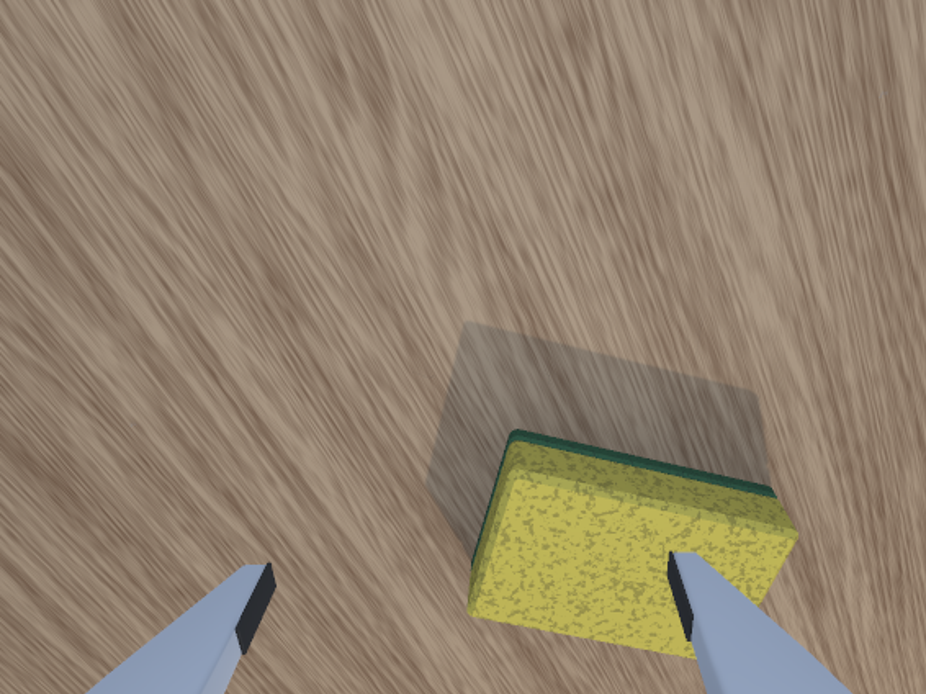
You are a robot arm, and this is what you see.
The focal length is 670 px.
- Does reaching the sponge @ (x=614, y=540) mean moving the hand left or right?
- The sponge @ (x=614, y=540)? right.
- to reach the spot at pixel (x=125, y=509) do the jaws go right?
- no
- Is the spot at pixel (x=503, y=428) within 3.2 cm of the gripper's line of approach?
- yes
